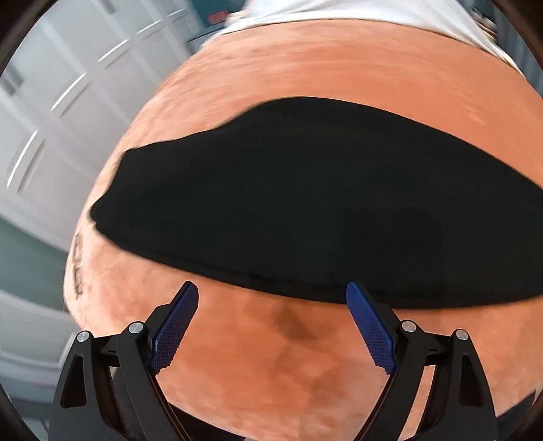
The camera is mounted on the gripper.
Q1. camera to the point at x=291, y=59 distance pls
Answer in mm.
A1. 356 millimetres

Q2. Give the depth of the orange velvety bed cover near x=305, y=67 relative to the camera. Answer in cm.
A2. 32.4 centimetres

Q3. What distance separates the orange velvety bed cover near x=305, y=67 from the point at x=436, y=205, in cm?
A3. 35.2 centimetres

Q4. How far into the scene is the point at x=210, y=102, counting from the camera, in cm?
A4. 34.2 centimetres

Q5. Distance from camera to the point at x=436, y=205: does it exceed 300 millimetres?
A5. No

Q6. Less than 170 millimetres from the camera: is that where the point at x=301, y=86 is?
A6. No

